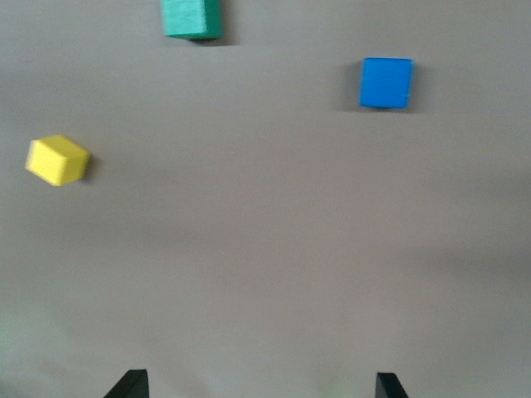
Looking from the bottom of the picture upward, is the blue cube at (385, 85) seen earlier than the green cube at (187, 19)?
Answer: yes
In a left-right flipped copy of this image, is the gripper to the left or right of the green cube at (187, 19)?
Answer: left
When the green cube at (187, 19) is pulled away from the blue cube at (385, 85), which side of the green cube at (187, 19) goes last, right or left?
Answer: right
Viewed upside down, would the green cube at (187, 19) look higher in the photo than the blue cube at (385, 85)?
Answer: no
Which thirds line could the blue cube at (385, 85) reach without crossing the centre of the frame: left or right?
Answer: right
